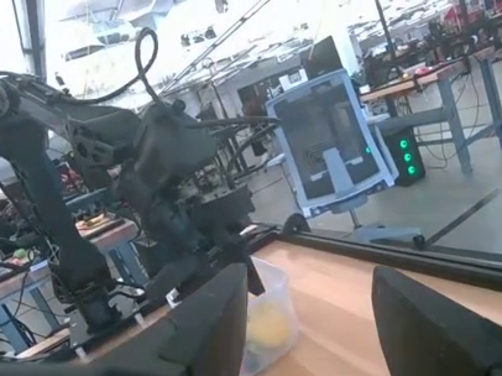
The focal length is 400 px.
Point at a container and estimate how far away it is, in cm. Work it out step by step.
Pixel: (272, 323)
Edge pixels: (268, 367), (278, 268)
Apparent size = sqrt((278 - 268)^2 + (367 - 268)^2) = 100 px
Real size ≈ 11.3 cm
Distance = focal length * real size / apparent size = 400 * 11.3 / 100 = 45.2 cm
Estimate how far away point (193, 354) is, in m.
0.060
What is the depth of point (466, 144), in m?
3.546
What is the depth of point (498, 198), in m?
2.749
